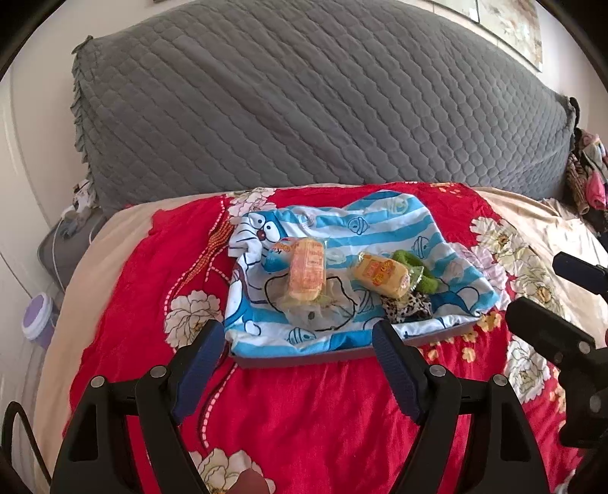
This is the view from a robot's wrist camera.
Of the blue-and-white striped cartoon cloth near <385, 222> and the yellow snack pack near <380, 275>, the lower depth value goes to the yellow snack pack.
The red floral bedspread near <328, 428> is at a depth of 19.4 cm.
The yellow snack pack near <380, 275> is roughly 4.5 cm across.
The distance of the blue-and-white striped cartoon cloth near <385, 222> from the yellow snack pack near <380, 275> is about 12.8 cm.
